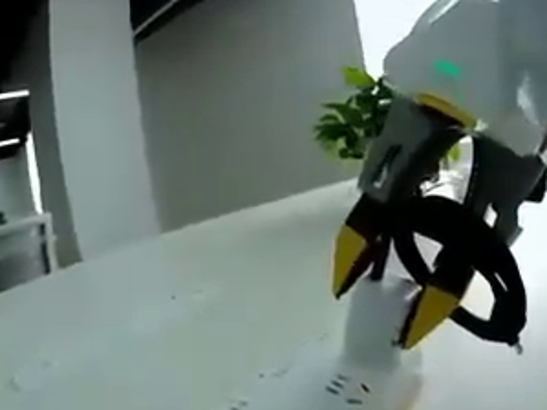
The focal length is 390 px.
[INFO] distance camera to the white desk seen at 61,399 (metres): 0.261
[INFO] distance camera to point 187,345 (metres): 0.343
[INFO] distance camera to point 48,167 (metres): 2.518
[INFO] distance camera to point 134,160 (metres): 2.821
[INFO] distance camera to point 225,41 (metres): 2.979
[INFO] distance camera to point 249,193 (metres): 3.129
